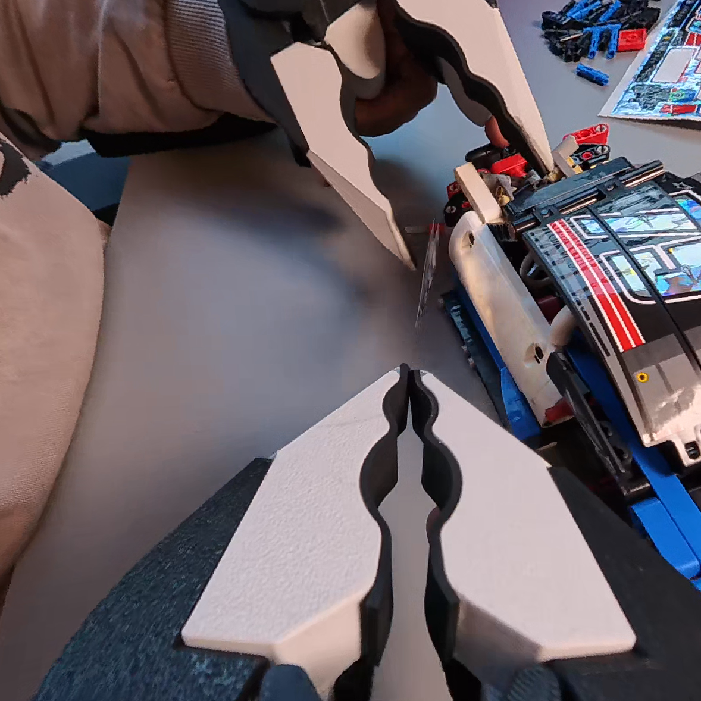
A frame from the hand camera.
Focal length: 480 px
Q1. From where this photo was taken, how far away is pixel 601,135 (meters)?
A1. 0.245 meters

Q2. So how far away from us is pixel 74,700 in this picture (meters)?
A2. 0.057 meters

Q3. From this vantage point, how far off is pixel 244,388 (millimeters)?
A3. 256 millimeters

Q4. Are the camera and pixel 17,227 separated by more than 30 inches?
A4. no

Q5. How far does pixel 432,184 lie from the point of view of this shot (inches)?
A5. 11.9 inches

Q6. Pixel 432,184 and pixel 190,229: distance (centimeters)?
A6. 16.0 centimeters

